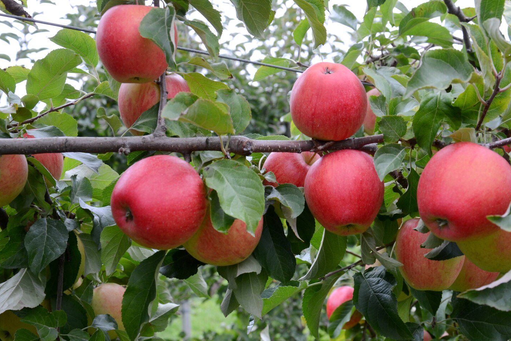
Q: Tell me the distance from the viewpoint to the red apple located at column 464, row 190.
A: About 517 mm.
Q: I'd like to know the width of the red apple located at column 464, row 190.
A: About 83 mm.
